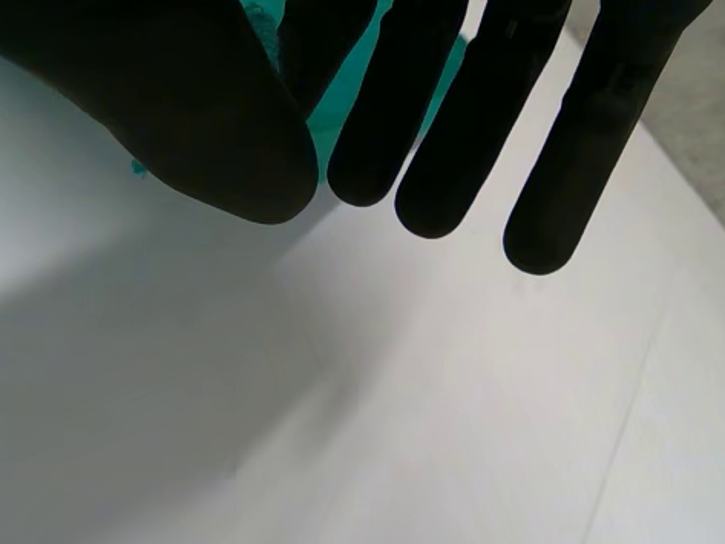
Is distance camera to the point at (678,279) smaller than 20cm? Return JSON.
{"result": false}
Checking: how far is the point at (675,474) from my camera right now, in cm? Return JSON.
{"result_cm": 34}
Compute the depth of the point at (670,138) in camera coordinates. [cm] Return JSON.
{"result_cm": 63}
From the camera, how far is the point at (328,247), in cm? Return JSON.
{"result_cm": 26}
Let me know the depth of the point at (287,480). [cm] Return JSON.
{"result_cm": 20}
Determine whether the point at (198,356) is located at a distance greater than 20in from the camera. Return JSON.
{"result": false}
